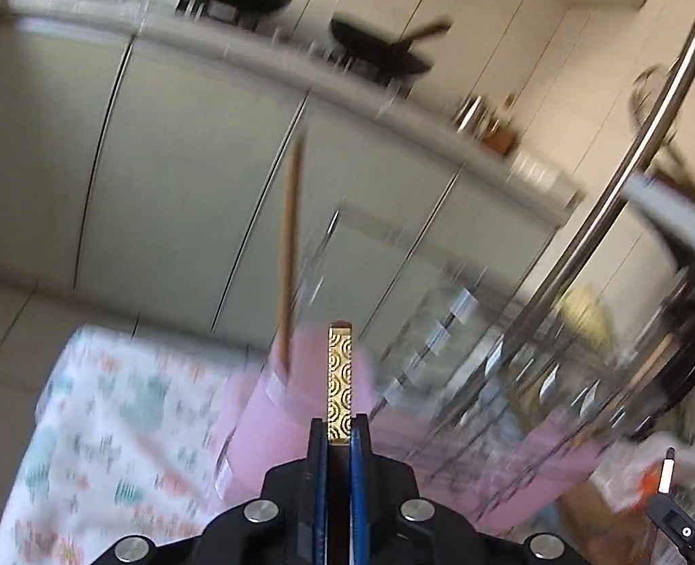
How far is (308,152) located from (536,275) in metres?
0.726

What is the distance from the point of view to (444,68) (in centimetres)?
132.3

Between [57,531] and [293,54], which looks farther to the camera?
[293,54]

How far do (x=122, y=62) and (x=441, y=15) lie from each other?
1.053 metres

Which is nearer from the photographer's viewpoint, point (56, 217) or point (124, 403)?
point (124, 403)

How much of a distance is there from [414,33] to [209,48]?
0.448 metres

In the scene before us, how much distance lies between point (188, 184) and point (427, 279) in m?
0.645

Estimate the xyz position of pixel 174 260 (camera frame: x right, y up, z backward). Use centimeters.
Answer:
(-40.9, 5.8, -93.9)

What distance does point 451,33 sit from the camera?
1.257m

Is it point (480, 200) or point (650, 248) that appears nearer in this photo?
point (650, 248)

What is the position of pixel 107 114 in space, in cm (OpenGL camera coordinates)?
(-49.5, 36.5, -72.8)

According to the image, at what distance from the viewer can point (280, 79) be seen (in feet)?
2.547

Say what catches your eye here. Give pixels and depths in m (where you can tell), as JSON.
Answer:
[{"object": "patterned cloth", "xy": [99, 452], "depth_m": 0.256}, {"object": "dark chopstick", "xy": [338, 380], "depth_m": 0.124}, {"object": "pink dish rack", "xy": [508, 472]}, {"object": "pink holder", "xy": [268, 417]}]

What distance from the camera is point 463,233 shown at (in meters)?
1.046

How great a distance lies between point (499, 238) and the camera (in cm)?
107.2

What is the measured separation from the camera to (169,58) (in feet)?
2.305

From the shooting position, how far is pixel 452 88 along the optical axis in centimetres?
136.8

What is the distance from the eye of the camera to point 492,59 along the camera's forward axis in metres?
1.323
